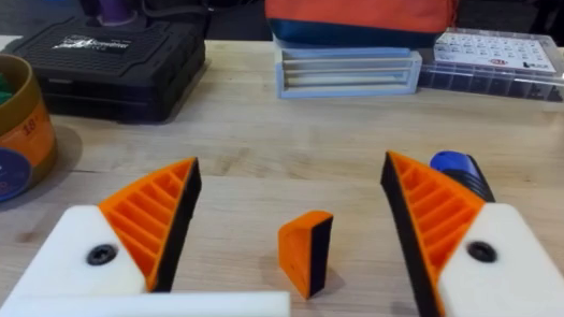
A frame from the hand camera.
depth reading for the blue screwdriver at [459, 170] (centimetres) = 36.0
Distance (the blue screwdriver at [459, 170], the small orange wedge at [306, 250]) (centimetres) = 18.2
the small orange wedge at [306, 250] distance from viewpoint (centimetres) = 26.5
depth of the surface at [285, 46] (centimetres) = 50.5
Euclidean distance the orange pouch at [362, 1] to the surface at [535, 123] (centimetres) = 25.5
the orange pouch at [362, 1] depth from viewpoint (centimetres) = 47.3
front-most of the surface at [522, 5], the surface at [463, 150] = surface at [463, 150]
